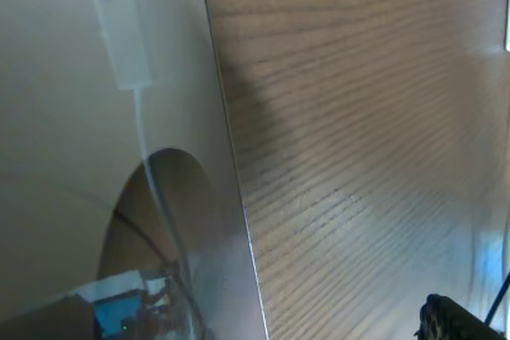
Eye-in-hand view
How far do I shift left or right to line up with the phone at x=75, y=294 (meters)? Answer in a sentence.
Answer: The left/right gap between the gripper fingers and the phone at x=75, y=294 measures 0.043 meters to the left.
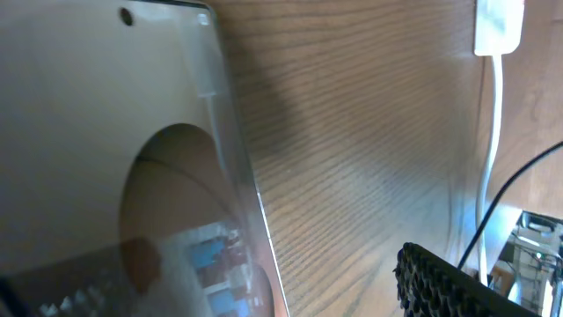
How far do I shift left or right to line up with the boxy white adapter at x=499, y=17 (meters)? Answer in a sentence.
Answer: The left/right gap between the gripper fingers and the boxy white adapter at x=499, y=17 measures 0.195 meters to the right.
